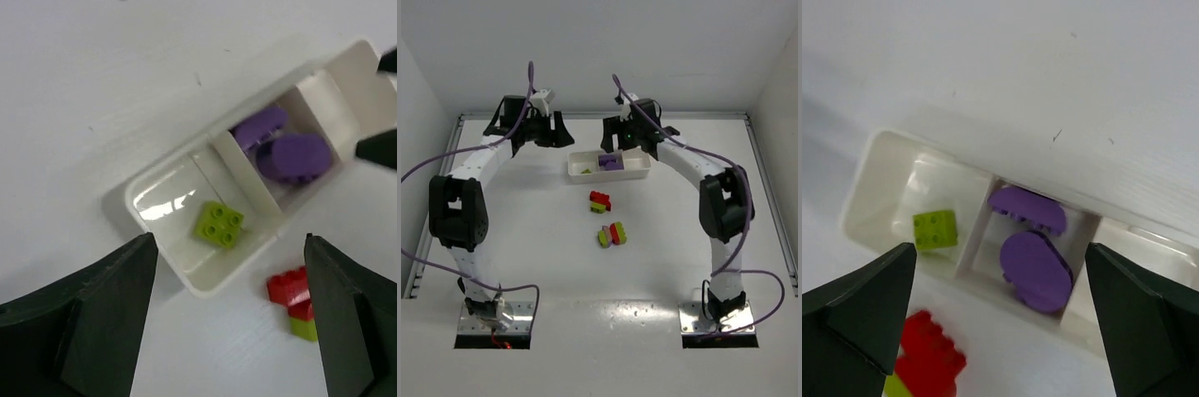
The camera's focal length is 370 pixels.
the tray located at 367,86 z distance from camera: 37.7 centimeters
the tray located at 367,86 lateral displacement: 13.3 centimeters right
